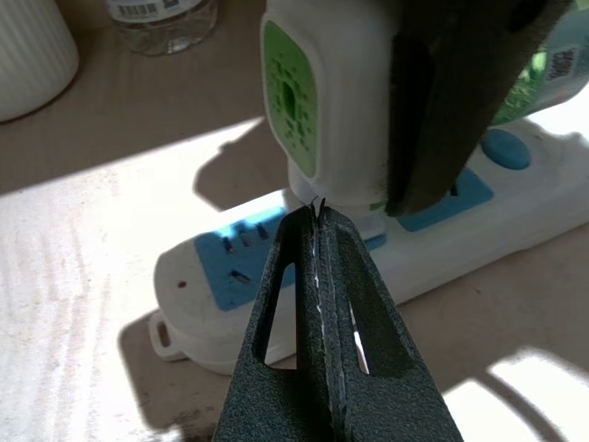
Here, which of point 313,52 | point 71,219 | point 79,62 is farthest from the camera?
point 79,62

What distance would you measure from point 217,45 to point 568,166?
0.23m

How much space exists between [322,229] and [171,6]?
0.23 metres

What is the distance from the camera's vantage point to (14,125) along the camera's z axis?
0.28 metres

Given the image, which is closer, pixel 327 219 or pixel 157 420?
pixel 327 219

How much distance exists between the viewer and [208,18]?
12.51 inches

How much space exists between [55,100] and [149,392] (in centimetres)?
21.2

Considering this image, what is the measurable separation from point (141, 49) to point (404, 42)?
0.858ft

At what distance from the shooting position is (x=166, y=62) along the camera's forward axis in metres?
0.31

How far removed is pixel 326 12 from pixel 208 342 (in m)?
0.10

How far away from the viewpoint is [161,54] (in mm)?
318

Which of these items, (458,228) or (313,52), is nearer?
(313,52)

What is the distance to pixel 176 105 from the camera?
0.919 ft

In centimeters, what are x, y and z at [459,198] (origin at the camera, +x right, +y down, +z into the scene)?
(5.7, -0.8, 17.0)

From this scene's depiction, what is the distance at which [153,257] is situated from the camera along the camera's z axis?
0.679 feet

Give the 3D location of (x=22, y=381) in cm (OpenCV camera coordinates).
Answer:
(-10.4, 6.2, 17.6)

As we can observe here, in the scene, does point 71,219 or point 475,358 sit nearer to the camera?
point 475,358

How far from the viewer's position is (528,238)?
0.18 m

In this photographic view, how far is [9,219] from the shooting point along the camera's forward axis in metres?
0.23

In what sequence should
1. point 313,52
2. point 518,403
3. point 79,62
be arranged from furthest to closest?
point 79,62
point 518,403
point 313,52

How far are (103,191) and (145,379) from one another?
4.21 inches

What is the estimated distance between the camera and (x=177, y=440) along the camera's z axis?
158 mm

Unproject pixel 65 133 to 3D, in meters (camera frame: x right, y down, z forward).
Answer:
(-0.133, -0.050, 0.273)
